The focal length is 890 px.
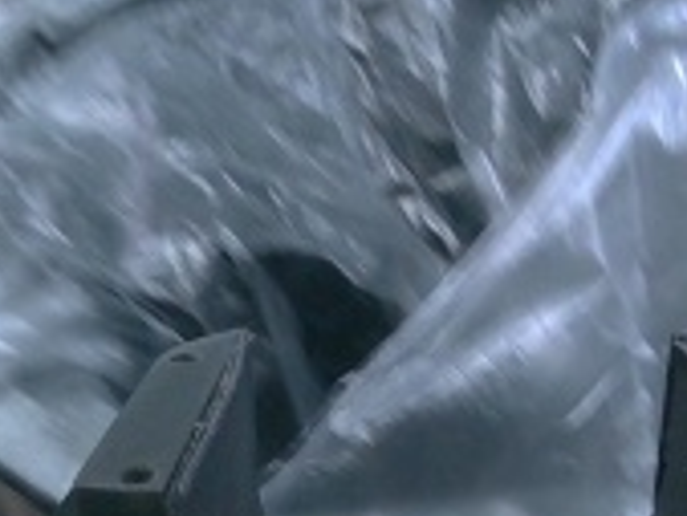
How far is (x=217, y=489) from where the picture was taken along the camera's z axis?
8.4cm

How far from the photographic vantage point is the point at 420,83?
27.0 cm

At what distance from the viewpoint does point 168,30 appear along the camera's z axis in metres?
0.25

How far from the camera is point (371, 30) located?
271mm

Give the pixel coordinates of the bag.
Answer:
(436, 229)
